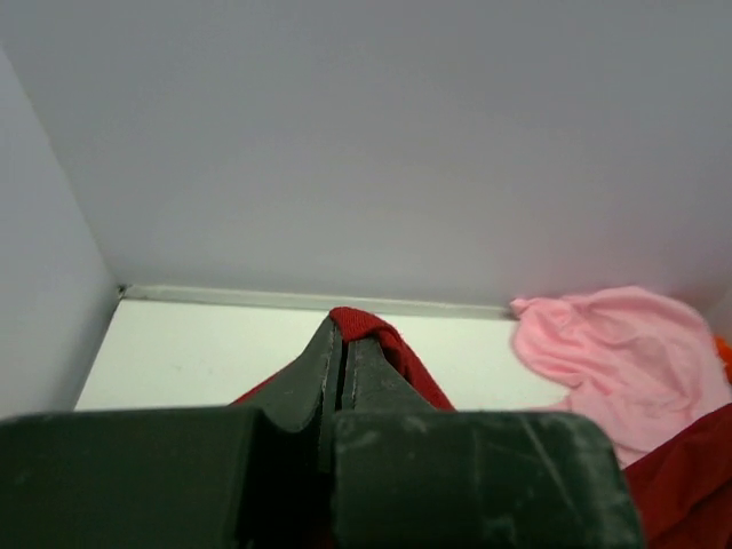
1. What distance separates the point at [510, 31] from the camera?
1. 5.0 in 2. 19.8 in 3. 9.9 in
2.
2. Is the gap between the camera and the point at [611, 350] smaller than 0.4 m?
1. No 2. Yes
1.
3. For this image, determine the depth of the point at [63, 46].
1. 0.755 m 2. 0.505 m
2.
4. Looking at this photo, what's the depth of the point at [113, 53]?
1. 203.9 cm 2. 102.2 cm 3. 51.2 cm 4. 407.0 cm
3.
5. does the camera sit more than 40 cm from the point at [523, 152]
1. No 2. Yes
2.
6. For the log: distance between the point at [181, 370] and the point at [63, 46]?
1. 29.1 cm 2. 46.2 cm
2.
